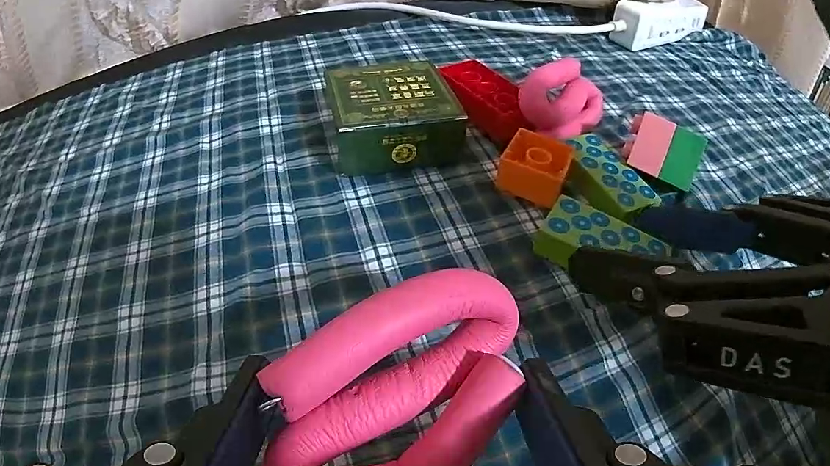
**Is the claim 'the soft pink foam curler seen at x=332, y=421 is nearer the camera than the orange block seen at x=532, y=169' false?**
No.

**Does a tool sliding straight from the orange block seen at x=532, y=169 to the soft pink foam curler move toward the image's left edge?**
Yes.

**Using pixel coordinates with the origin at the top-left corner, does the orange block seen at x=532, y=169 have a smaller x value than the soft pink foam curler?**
No.

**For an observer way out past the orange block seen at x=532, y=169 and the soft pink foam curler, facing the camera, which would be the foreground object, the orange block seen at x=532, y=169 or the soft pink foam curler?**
The orange block.

